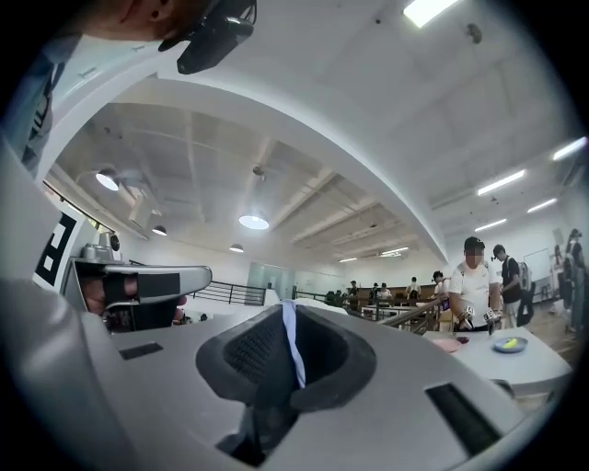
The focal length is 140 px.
Q1. How far from pixel x=318, y=143 is pixel x=213, y=311 (m)? Number only.
A1. 6.37

Q2. Estimate depth: pixel x=318, y=143. Answer in m. Number only.
A2. 0.83

Q3. Please tell me the depth of pixel x=286, y=189 as seen from the camera. Answer in m. Number only.
A3. 3.65

Q4. Depth to pixel x=259, y=216, please. Answer in m. Number only.
A4. 2.06

Q5. What's nearer the camera in this picture, pixel x=310, y=166 or pixel x=350, y=189?
A5. pixel x=310, y=166

Q6. Is pixel x=213, y=311 or pixel x=286, y=188 the nearer one?
A6. pixel x=286, y=188

Q7. Tell me how far it is between pixel x=286, y=189 and pixel x=350, y=189. Answer in m. Number only.
A7. 1.68

